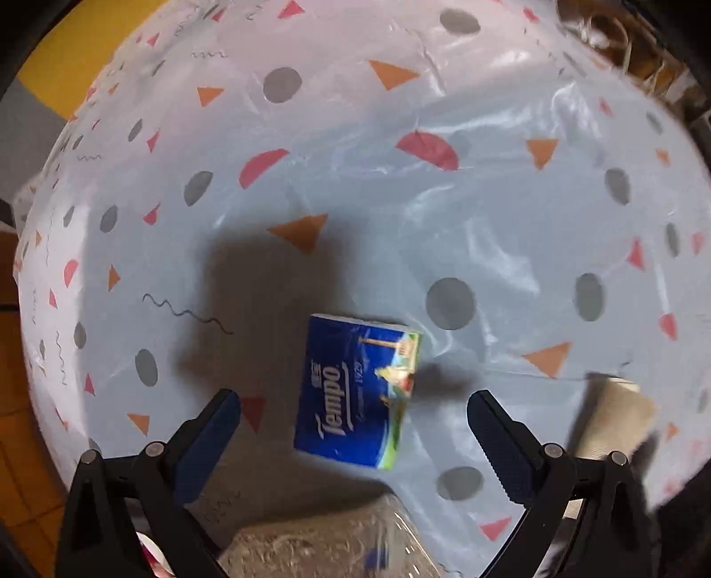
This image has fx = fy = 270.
<question>Give an estimate of the distance between the tissue pack at [358, 391] and the bench at [489, 222]. In inches, please.</question>
<answer>4.6</answer>
<question>How far does the glossy tablecloth at [445, 222] lie from the point of view of this shot? In inches, please.</question>
<answer>5.5</answer>
<question>depth of point [451, 408]
In inches, please.</question>
<answer>5.6</answer>
<question>depth of the bench at [489, 222]
In inches, please.</question>
<answer>5.4</answer>
<question>Is point [237, 464] or is the tissue pack at [358, 391] the farther one from the camera?</question>
<answer>point [237, 464]</answer>
<question>what depth is point [289, 512] at
In inches, please.</question>
<answer>6.2</answer>
